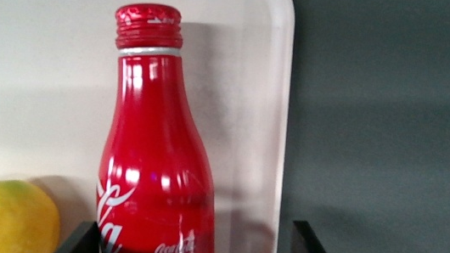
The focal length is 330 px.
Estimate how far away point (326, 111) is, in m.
0.171
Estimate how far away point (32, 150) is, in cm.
18.4
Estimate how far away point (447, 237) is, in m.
0.173
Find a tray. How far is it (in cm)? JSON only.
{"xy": [21, 38], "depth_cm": 17.8}
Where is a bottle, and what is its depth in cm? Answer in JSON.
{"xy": [157, 183], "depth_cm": 12.6}
